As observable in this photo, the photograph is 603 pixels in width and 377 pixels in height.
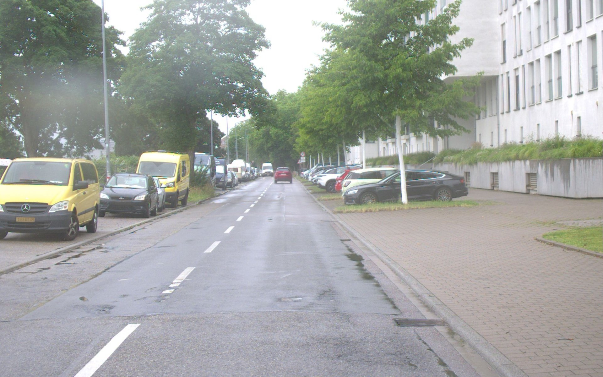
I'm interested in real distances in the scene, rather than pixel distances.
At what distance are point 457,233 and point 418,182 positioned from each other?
60.7 feet

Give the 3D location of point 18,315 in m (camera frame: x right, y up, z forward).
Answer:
(-2.94, -1.37, 11.28)

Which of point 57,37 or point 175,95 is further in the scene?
point 57,37

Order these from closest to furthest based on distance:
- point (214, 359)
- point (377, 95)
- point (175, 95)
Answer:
point (214, 359)
point (377, 95)
point (175, 95)

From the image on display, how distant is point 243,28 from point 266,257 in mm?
50042

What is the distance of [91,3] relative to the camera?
76538 mm

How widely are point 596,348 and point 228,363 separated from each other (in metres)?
2.90

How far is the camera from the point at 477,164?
58851 millimetres

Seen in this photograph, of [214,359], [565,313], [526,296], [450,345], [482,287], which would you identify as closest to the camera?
[214,359]

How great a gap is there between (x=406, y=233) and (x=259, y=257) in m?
6.26

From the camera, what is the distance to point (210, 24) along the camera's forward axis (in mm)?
62989

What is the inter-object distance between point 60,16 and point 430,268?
62.6m

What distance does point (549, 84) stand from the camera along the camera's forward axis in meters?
55.3

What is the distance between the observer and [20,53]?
7177cm

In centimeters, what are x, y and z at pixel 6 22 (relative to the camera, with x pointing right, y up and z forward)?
(-2036, 1124, 7486)

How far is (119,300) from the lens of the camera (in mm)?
11990

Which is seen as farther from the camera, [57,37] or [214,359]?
[57,37]

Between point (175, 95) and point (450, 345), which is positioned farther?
point (175, 95)

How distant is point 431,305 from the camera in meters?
11.6

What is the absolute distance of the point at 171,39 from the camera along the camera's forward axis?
203 ft

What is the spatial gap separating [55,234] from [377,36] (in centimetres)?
1604

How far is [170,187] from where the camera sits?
139 feet

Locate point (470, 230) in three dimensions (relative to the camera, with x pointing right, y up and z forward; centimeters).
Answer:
(359, -95, 2266)
